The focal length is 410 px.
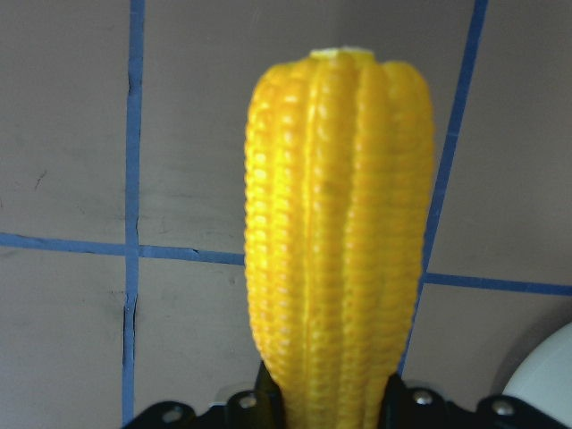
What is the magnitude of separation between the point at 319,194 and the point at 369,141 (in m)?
0.016

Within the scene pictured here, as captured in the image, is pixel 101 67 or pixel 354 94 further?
pixel 101 67

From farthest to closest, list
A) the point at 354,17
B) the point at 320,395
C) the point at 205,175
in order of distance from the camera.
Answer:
the point at 205,175
the point at 354,17
the point at 320,395

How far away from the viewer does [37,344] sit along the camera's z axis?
1.151ft

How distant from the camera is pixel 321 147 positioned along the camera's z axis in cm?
9.1

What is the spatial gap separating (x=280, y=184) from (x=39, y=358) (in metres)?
0.359

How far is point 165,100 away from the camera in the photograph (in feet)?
0.983

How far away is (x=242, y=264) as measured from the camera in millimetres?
340

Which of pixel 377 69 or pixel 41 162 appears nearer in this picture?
pixel 377 69

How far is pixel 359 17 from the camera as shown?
0.950ft

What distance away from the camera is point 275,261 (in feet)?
0.341

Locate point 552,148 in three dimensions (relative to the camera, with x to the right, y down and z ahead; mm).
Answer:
(208, -51, 325)

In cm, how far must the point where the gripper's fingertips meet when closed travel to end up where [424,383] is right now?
26.9

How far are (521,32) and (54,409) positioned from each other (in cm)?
49.5

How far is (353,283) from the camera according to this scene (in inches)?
4.03

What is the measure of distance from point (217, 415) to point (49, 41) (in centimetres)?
28.5

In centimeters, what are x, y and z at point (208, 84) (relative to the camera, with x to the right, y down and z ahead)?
(-5.8, -9.3, 29.8)

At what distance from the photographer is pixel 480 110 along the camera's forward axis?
1.028ft

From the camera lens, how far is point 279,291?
0.348ft

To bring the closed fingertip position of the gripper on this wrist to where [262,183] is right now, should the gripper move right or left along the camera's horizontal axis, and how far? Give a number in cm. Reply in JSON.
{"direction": "left", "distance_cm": 1.9}

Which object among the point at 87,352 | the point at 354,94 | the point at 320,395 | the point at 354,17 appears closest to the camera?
the point at 354,94

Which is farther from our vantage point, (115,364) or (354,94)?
(115,364)

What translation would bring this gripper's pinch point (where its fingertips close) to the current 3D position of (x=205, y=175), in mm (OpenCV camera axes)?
(-77, -88, 157)

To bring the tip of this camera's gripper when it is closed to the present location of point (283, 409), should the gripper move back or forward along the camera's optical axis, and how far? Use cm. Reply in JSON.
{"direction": "back", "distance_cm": 3.8}

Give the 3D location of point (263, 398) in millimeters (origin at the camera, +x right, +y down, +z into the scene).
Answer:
(-7, 51, 114)

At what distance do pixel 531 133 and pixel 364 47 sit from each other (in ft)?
0.486

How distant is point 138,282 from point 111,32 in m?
0.190
